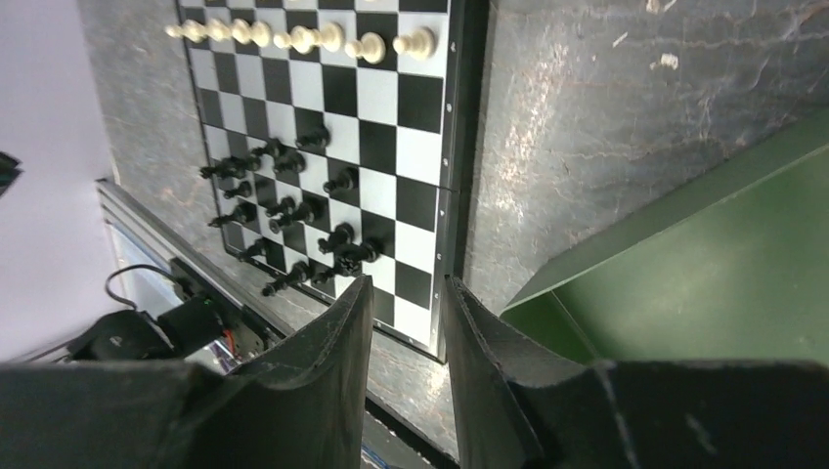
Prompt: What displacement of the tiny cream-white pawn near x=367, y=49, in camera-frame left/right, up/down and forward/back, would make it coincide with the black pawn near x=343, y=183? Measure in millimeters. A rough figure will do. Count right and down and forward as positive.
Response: -22, 73, 50

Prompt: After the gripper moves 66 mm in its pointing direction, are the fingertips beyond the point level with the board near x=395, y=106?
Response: no

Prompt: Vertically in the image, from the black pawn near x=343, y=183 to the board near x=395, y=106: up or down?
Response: up

